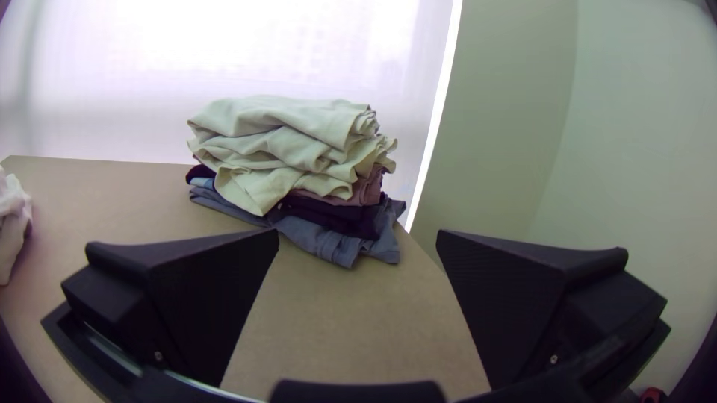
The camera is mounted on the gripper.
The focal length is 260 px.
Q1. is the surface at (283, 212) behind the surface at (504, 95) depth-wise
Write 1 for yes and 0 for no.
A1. 0

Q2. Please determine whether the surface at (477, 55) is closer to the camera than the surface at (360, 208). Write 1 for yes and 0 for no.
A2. 0

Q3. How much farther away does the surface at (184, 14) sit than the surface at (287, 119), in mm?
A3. Approx. 118 mm.

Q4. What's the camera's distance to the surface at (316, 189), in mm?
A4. Approx. 305 mm.

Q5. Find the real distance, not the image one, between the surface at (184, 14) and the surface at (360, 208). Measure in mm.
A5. Approx. 582 mm.

